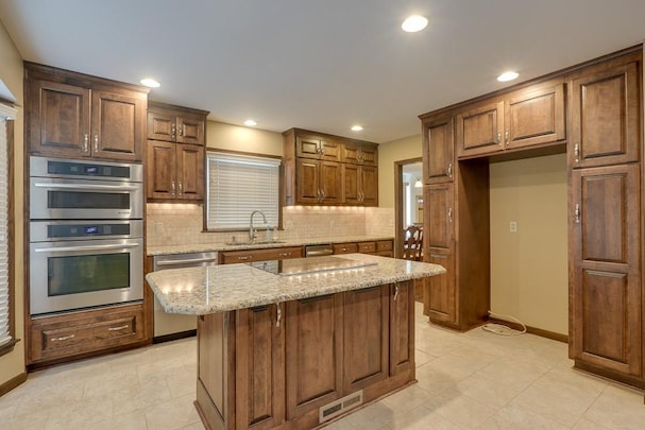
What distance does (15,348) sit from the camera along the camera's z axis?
8.10ft

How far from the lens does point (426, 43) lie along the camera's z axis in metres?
2.33

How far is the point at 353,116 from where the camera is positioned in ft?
13.3

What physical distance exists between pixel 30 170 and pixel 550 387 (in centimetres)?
446

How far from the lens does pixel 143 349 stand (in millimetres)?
3147

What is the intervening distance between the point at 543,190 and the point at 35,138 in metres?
4.83

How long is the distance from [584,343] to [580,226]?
953 mm

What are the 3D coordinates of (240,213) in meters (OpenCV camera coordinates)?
(-1.14, -0.02, 4.49)

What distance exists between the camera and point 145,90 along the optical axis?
10.4 feet

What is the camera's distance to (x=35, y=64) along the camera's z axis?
8.74ft

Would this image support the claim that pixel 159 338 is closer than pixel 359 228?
Yes

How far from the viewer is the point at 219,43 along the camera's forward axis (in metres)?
2.35

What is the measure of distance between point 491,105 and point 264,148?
9.60 ft

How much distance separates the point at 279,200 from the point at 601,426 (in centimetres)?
399

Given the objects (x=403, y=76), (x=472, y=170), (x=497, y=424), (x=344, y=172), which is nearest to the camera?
(x=497, y=424)

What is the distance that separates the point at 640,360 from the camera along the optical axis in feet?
7.65

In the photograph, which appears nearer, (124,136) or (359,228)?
(124,136)

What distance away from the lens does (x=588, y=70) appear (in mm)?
2573

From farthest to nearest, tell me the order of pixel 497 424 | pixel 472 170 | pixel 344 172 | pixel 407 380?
pixel 344 172 > pixel 472 170 > pixel 407 380 > pixel 497 424

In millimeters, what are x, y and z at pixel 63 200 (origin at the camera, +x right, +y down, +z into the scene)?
(-2242, -130, 2806)

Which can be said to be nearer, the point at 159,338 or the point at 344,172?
the point at 159,338

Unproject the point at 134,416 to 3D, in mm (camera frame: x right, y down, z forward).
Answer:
(-1220, 1309, 2098)

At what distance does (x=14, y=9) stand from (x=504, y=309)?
4.99 meters
